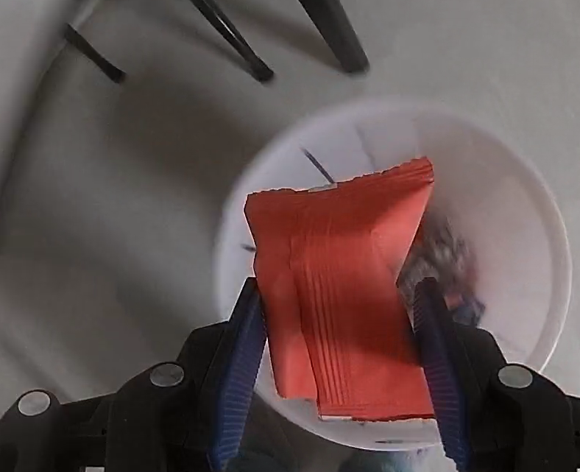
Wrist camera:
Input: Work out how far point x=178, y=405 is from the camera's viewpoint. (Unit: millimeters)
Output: About 79 millimetres
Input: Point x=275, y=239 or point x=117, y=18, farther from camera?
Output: Point x=117, y=18
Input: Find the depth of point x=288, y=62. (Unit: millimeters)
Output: About 918 millimetres
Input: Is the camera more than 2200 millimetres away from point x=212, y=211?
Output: No
